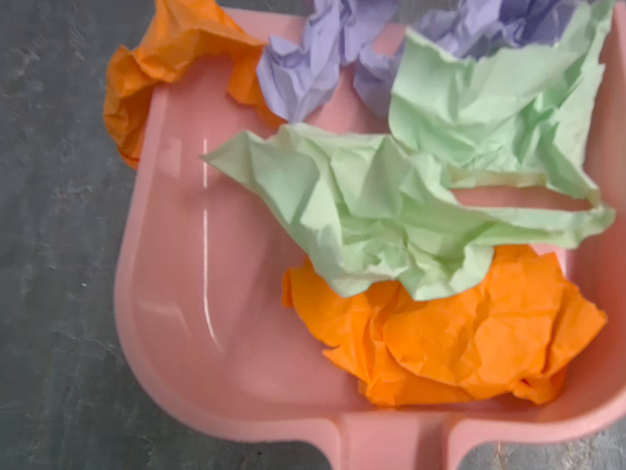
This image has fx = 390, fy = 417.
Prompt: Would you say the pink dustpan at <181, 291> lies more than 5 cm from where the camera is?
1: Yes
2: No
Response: 1

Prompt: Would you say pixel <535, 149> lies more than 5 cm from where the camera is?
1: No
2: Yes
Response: 2

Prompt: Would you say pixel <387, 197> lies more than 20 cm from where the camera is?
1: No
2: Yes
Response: 1

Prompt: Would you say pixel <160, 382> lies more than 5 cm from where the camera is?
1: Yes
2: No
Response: 1

